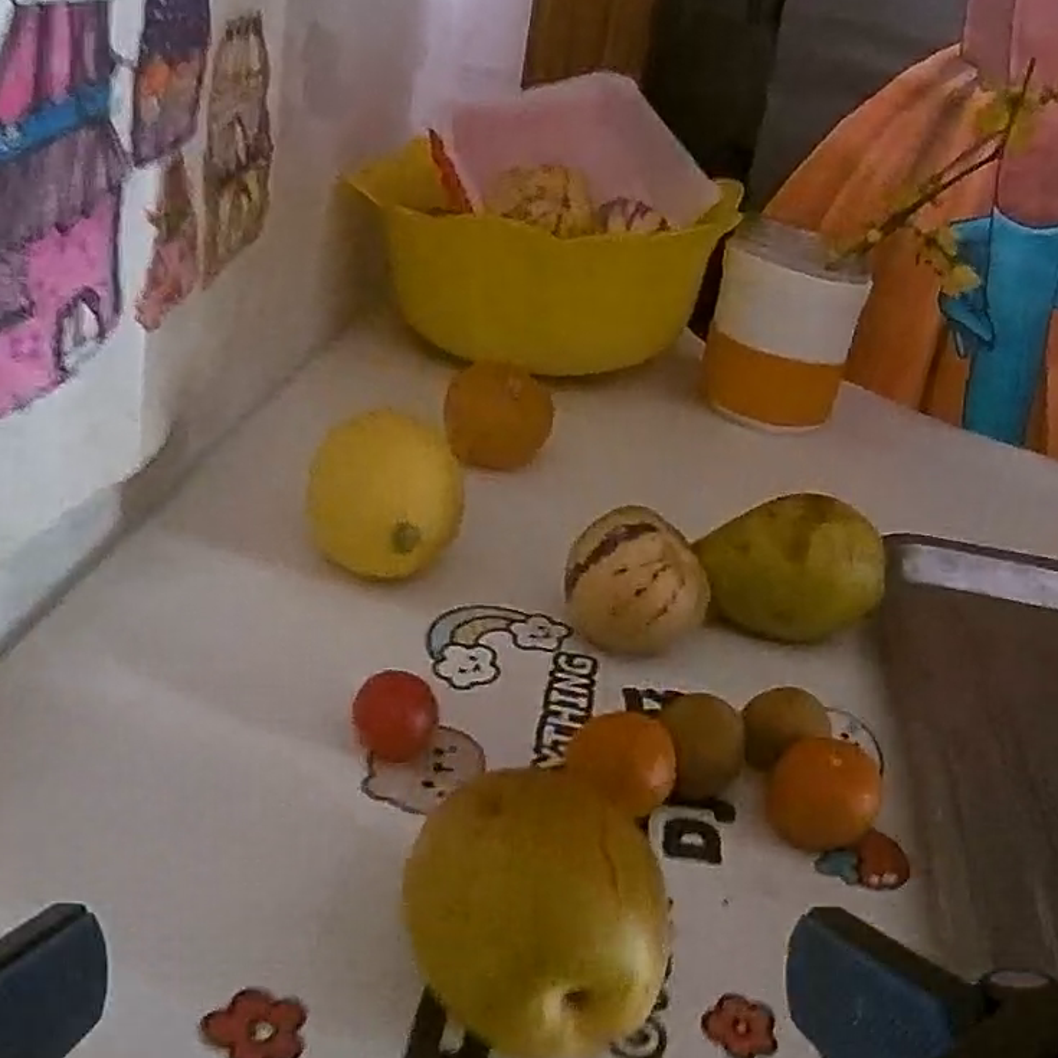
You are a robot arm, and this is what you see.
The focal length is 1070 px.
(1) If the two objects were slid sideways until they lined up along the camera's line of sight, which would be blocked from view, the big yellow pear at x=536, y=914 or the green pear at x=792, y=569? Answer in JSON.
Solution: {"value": "the green pear"}
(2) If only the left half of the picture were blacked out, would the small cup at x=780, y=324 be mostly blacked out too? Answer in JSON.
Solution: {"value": "no"}
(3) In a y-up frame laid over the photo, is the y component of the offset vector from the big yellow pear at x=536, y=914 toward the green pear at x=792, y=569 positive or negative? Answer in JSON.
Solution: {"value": "positive"}
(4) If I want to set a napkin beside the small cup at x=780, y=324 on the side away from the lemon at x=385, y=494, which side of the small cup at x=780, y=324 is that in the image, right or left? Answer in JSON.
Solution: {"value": "right"}
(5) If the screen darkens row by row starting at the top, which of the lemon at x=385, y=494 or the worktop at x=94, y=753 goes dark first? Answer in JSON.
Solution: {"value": "the lemon"}
